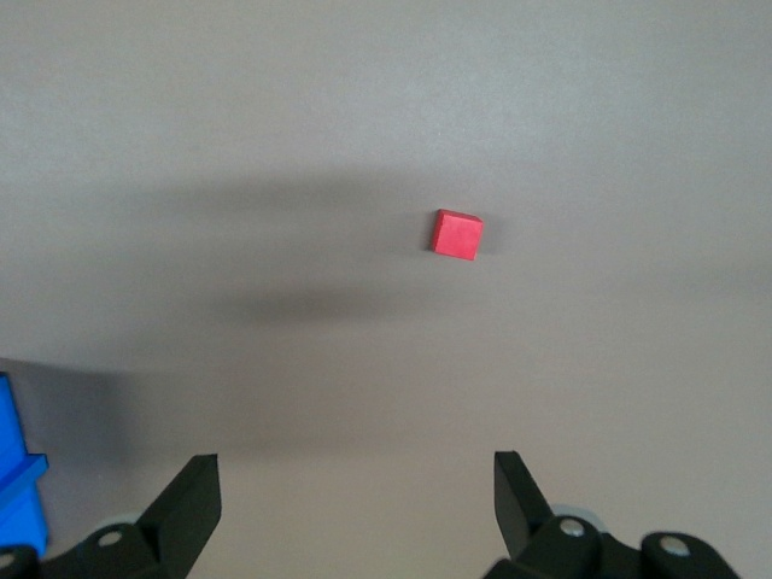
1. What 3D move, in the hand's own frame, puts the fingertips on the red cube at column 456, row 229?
2.8 inches to the right; 3.3 inches up; 9.8 inches forward
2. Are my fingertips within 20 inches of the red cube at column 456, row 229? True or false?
true
